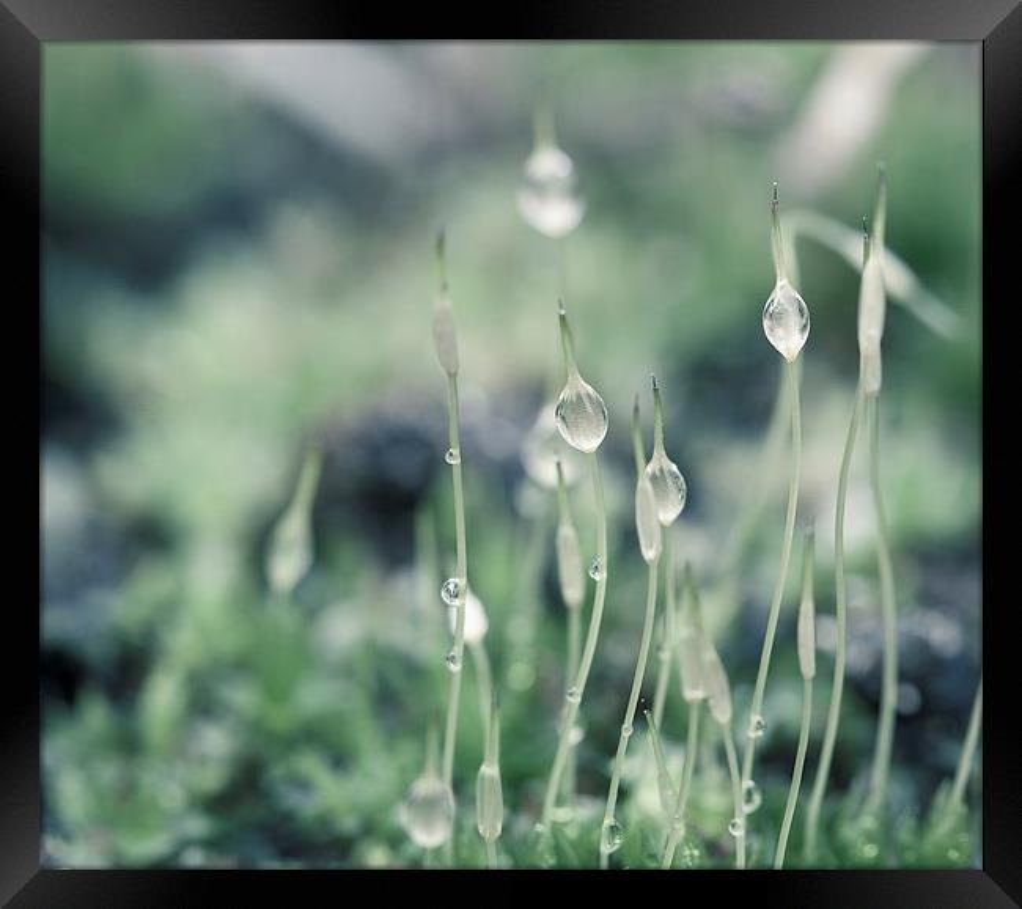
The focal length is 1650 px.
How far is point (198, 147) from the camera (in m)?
0.064
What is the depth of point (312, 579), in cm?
5.7
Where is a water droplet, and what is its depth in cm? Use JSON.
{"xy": [551, 192], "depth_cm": 4.1}
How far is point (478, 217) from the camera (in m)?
0.063
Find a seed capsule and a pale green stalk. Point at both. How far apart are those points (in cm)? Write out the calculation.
Seed capsule: at (294, 532), depth: about 4.5 cm
Pale green stalk: at (461, 554), depth: about 3.8 cm
Difference across the image: about 0.5 cm
Depth difference = 4.5 - 3.8 = 0.7 cm
Straight-line distance = sqrt(difference across the image^2 + depth difference^2) = sqrt(0.5^2 + 0.7^2) = 0.9 cm
